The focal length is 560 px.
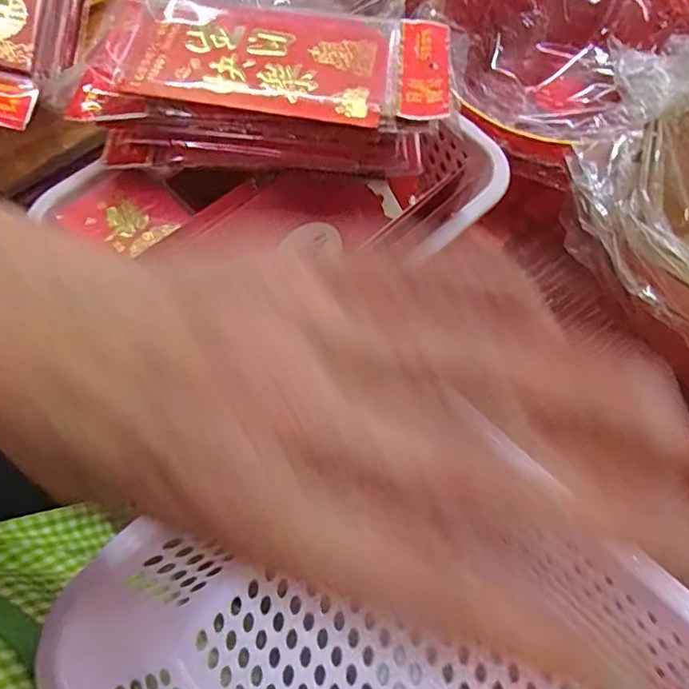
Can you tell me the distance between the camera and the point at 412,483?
102 millimetres

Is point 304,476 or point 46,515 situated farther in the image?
point 46,515

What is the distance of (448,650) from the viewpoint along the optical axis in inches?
13.22

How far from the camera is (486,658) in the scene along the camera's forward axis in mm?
331

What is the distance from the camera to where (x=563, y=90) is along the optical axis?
0.510 m

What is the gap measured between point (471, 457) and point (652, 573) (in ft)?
0.722

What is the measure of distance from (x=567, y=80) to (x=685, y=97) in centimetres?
15.9

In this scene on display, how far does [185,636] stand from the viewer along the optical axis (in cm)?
35.3

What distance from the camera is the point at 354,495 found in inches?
4.03

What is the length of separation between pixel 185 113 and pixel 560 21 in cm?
37.4

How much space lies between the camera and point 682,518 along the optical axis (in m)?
0.103

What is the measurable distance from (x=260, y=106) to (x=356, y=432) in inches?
11.35

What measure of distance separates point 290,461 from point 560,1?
0.567m

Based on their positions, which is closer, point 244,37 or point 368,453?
point 368,453

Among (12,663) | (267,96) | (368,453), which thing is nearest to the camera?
(368,453)

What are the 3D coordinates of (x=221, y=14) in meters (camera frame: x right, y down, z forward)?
(-0.084, -0.226, 0.375)

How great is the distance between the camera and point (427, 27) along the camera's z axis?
14.90 inches

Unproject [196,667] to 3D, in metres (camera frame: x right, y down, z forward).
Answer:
(-0.088, 0.192, 0.347)

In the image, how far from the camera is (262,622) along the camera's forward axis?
1.174 ft

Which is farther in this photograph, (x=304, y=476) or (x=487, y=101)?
(x=487, y=101)

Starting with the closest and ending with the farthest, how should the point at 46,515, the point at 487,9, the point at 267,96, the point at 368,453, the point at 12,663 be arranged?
the point at 368,453, the point at 12,663, the point at 267,96, the point at 46,515, the point at 487,9

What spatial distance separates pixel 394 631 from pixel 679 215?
1.234 ft

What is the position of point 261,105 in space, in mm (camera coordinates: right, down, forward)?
(-50, -146, 337)
